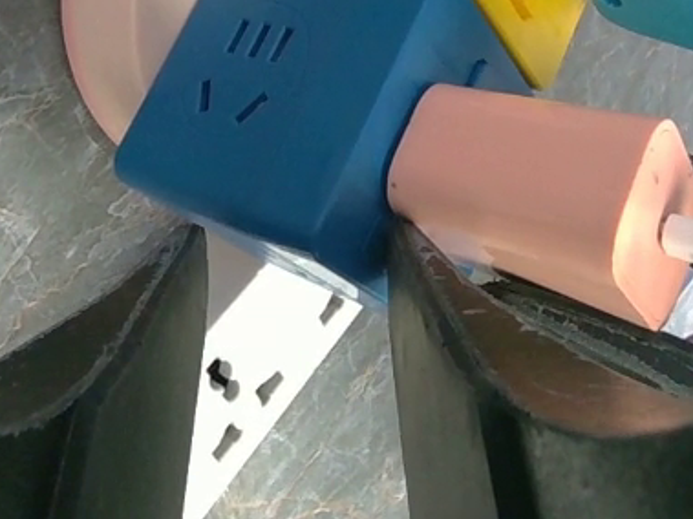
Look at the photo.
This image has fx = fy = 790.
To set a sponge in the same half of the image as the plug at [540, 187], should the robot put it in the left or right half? Right.
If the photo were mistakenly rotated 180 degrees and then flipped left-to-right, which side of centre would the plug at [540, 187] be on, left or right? Right.
